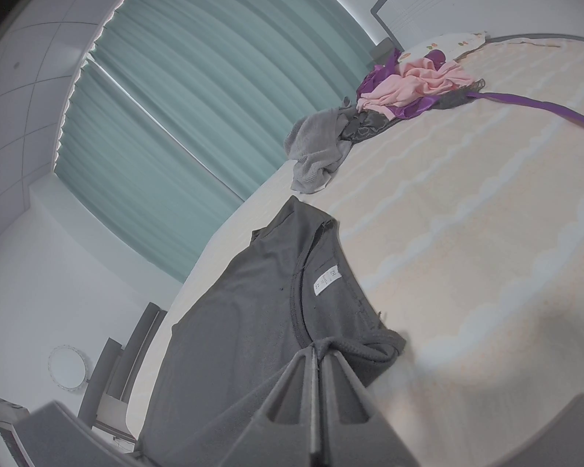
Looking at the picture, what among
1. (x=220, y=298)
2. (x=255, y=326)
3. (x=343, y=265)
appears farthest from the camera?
(x=220, y=298)

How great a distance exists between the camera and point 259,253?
347 millimetres

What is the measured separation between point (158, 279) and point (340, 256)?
2.845m

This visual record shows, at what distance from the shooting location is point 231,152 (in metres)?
1.565

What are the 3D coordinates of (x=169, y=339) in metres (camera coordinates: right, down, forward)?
(-0.430, 0.345, 0.535)

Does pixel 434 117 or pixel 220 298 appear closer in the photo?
pixel 434 117

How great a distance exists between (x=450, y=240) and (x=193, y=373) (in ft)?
1.273

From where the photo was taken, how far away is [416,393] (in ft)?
0.216

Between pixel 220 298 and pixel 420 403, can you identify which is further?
pixel 220 298

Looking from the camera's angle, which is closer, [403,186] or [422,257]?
[422,257]

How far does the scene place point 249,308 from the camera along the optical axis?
25.6cm

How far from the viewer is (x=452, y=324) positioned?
7.6cm

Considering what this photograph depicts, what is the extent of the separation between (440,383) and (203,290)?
609 millimetres

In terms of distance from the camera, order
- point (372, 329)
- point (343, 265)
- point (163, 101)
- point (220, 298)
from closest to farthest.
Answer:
point (372, 329) → point (343, 265) → point (220, 298) → point (163, 101)

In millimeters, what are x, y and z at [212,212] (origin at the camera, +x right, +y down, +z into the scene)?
(-809, -224, 1886)

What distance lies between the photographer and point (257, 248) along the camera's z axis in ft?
1.190

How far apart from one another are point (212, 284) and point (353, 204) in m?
0.441

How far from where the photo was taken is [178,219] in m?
1.958

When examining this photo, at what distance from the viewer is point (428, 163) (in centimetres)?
18.3

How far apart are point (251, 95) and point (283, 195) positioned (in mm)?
1246

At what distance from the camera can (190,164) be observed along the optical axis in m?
1.628

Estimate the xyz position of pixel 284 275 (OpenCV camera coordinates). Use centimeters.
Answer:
(-1.0, 5.4, 24.7)

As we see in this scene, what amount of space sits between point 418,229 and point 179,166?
6.591 feet
